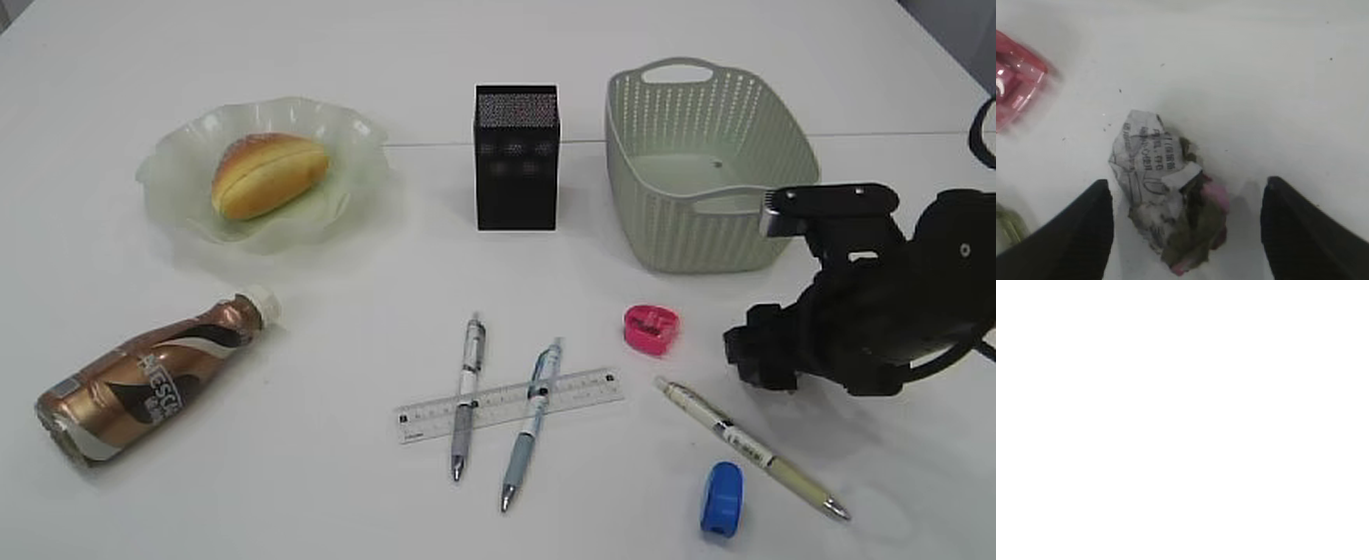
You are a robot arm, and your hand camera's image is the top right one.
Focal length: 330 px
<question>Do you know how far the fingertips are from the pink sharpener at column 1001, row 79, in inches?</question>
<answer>3.3</answer>
